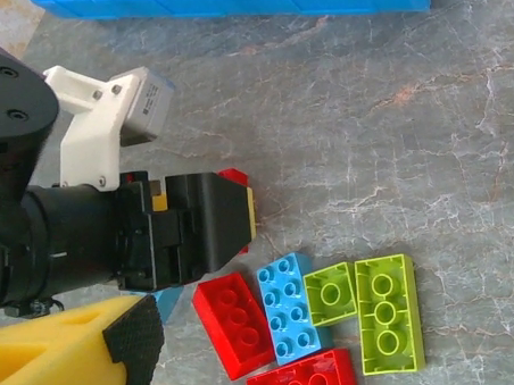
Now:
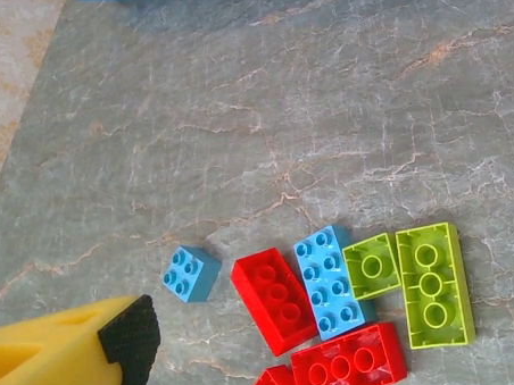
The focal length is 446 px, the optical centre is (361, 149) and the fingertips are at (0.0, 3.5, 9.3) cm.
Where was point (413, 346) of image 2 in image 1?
[365, 373]
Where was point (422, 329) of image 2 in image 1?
[375, 356]
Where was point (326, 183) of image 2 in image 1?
[292, 212]
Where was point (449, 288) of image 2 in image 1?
[402, 317]
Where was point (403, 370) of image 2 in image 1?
out of view
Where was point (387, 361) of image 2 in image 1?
out of view
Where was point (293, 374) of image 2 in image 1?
out of view
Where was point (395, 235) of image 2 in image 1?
[354, 265]
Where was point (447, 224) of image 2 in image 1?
[403, 255]
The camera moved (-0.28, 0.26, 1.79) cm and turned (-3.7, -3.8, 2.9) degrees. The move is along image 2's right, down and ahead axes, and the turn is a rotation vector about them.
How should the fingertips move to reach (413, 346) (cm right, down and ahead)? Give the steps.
Same point in image 1: (365, 373)
Lens distortion: small
Corrected for the turn = (365, 373) rotated by (3.7, 3.8, -2.9) degrees = (404, 338)
Shift in x = 404 - 413 = -9 px, too small to triangulate
Depth by eye ≈ 23.7 cm
Right of the camera = (x - centre x) * depth / focal length = (413 - 361) * 23.7 / 446 = 2.8 cm
Down from the camera = (y - centre y) * depth / focal length = (346 - 149) * 23.7 / 446 = 10.5 cm
Offset = (right, down, depth) - fingertips = (2.8, 10.5, 23.7) - (0.0, 3.5, 9.3) = (2.8, 7.0, 14.4) cm
Between the fingers? no
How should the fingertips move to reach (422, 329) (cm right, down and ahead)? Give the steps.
Same point in image 1: (375, 356)
Lens distortion: small
Corrected for the turn = (375, 356) rotated by (3.7, 3.8, -2.9) degrees = (413, 321)
Shift in x = 413 - 422 = -9 px, too small to triangulate
Depth by eye ≈ 24.4 cm
Right of the camera = (x - centre x) * depth / focal length = (422 - 361) * 24.4 / 446 = 3.3 cm
Down from the camera = (y - centre y) * depth / focal length = (329 - 149) * 24.4 / 446 = 9.8 cm
Offset = (right, down, depth) - fingertips = (3.3, 9.8, 24.4) - (0.0, 3.5, 9.3) = (3.3, 6.3, 15.1) cm
Between the fingers? no
